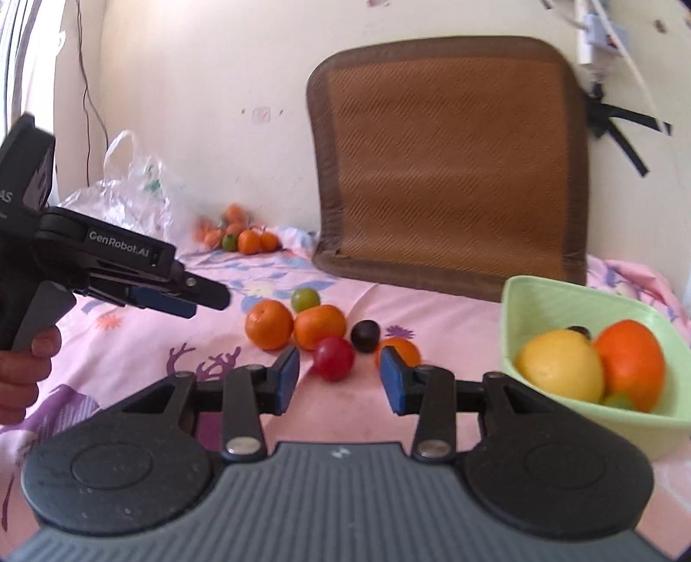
### From what you can see, is the dark plum too wide to fit between fingers opened to 1 cm? Return JSON.
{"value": true}

### To place the plastic bag at x=125, y=194 at the red fruit at x=333, y=358, would a person move it down or up in the picture? Return JSON.
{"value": "down"}

### Toward the dark plum at x=365, y=335, how far does the yellow fruit at x=561, y=367 need to go in each camera direction: left/right, up/down, forward/back? I need it in cm. Positive means right and up and forward. Return JSON.
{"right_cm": -9.5, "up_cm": 0.3, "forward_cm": 10.6}

### Someone wants to drag the green bowl at x=561, y=298 to the plastic bag at x=125, y=194. Do they drag it right or left in the picture? Return JSON.
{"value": "left"}

### Along the horizontal axis of the image, is the red fruit at x=333, y=358 left or right of the plastic bag at x=125, y=194? Return JSON.
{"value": "right"}

### To drag the plastic bag at x=125, y=194 across to the green bowl at x=561, y=298, does it go up or down in the image? Return JSON.
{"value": "down"}

